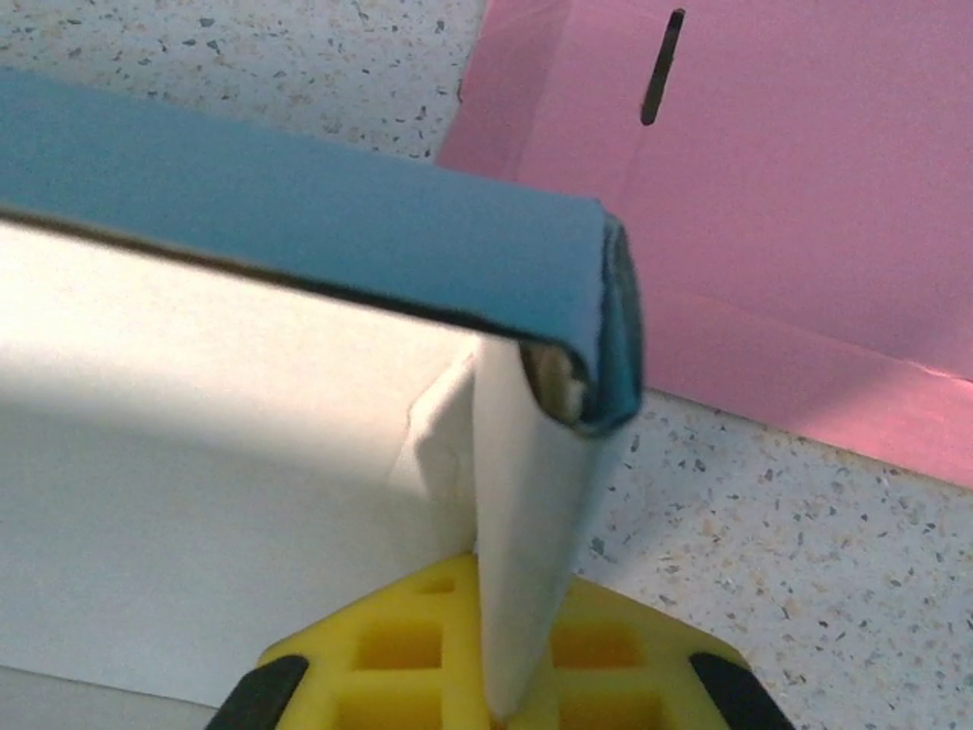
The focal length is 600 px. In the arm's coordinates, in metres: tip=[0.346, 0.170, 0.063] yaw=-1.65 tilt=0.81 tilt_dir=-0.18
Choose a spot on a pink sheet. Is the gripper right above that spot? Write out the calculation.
Pink sheet: at (792, 198)
Where the gripper would land: (497, 592)
Offset right in the picture ≈ 0.085 m
Offset up in the picture ≈ 0.100 m
Picture right, in the arm's axes = (cos(yaw), sin(yaw)) = (cos(-1.65), sin(-1.65)) = (-0.079, -0.997)
Picture up, in the arm's axes = (-sin(yaw), cos(yaw)) = (0.997, -0.079)
Move = offset right × picture right + offset up × picture up = 0.085 × (-0.079, -0.997) + 0.100 × (0.997, -0.079) = (0.093, -0.093) m
New position = tip + move = (0.346, 0.170) + (0.093, -0.093) = (0.439, 0.077) m
Distance to move = √(0.093² + (-0.093)²) = 0.132 m
Lined up (within 0.02 m)? 0.132 ≥ 0.02, so no
